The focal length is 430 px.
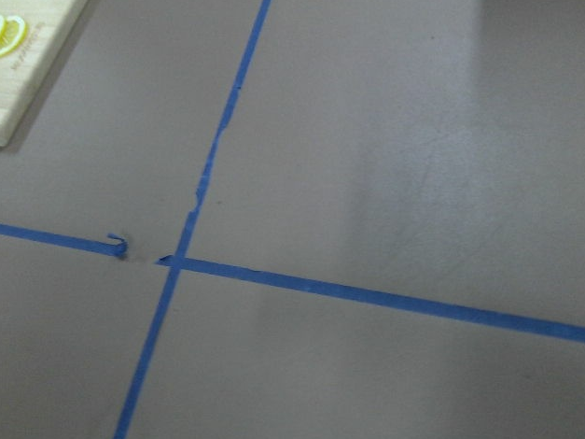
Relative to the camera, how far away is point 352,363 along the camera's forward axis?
0.300 m

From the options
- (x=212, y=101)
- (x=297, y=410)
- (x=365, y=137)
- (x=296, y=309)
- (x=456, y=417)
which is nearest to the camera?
(x=456, y=417)

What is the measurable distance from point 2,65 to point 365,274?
461mm

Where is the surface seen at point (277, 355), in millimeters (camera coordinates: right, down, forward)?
(-11, 98, 313)

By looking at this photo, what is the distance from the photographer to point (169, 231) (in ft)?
1.219

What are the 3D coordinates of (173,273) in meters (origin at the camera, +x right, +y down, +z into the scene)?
(-0.098, 0.044, 0.356)

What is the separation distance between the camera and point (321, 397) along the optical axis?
29.6cm

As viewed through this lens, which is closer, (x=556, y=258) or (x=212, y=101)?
(x=556, y=258)

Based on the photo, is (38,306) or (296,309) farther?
(38,306)

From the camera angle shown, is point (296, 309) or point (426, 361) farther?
point (296, 309)

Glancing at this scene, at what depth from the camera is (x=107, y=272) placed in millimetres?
369

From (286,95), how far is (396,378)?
0.259 metres

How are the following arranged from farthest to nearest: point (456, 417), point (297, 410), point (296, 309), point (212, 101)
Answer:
point (212, 101)
point (296, 309)
point (297, 410)
point (456, 417)

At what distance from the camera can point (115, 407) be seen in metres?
0.324

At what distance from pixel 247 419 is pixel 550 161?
29.1cm

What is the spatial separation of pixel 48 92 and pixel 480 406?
506 millimetres

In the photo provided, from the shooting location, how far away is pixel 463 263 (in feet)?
1.015

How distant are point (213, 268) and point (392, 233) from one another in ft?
0.475

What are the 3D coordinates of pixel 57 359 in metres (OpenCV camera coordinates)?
(-0.190, 0.113, 0.349)

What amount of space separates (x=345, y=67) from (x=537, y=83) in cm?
16.2

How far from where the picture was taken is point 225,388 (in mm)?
312

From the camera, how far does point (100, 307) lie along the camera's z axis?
1.174 feet

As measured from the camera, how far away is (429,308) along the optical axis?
11.91 inches
